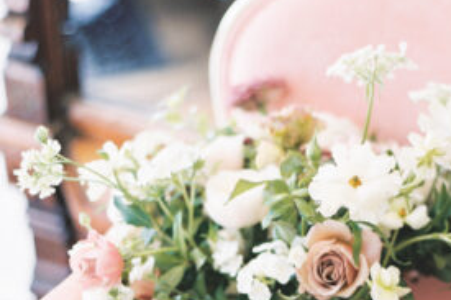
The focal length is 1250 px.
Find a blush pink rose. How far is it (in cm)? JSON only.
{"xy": [337, 261], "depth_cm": 89.4}
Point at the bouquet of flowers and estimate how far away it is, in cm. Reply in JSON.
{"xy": [287, 236], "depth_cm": 92.1}
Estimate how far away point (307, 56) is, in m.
1.126
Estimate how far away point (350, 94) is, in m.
1.118
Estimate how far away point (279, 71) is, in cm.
113.7
